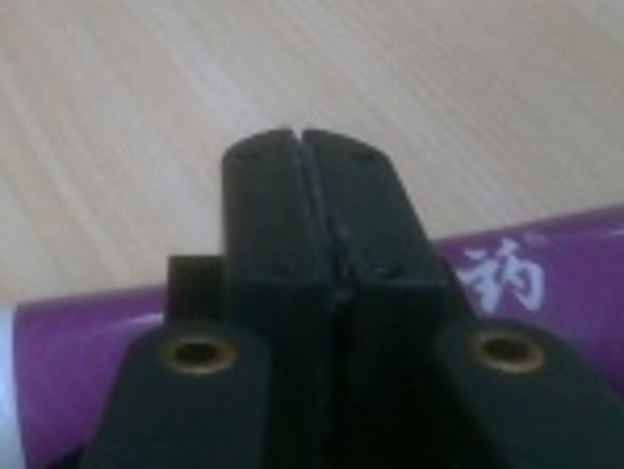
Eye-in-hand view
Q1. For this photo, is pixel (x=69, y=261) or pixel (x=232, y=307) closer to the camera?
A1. pixel (x=232, y=307)

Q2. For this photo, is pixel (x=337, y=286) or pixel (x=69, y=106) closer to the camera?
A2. pixel (x=337, y=286)

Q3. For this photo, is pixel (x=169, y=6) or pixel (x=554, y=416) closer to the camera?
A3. pixel (x=554, y=416)

